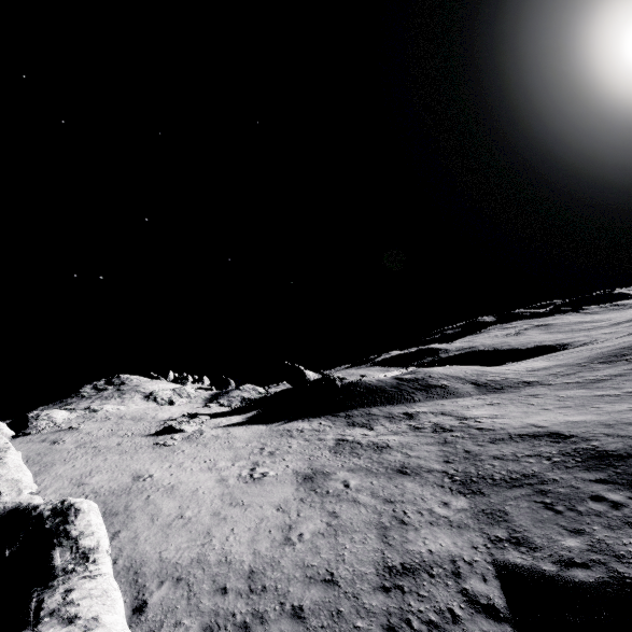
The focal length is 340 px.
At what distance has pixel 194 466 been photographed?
61.3 feet

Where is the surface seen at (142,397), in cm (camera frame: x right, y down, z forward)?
(-1993, 960, 4020)

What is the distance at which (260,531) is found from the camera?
11.4 meters

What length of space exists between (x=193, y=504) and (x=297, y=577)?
6968 millimetres

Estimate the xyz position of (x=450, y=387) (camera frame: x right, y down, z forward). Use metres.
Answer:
(11.60, 6.23, 29.26)

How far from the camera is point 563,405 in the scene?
61.3 ft

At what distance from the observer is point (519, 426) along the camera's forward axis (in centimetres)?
1705

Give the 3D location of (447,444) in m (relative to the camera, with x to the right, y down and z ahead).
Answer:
(6.71, 6.60, 17.31)

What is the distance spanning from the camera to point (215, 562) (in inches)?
393

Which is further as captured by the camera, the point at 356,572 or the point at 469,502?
the point at 469,502

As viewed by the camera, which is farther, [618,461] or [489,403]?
[489,403]

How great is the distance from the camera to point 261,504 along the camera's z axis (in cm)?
1337

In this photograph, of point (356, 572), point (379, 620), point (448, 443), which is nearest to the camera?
point (379, 620)

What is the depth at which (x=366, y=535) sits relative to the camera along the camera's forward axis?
33.1ft

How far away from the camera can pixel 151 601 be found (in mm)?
8861

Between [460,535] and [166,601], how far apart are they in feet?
25.7

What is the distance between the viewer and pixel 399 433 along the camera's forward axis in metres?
21.1

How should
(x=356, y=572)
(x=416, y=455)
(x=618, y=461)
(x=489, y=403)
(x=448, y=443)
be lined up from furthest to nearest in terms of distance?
(x=489, y=403) > (x=448, y=443) > (x=416, y=455) > (x=618, y=461) > (x=356, y=572)

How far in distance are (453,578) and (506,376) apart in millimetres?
26533

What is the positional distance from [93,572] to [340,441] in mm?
14205

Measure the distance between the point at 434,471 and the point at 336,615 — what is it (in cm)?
784

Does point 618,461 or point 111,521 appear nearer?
point 618,461

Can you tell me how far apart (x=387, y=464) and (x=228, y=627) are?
31.3ft
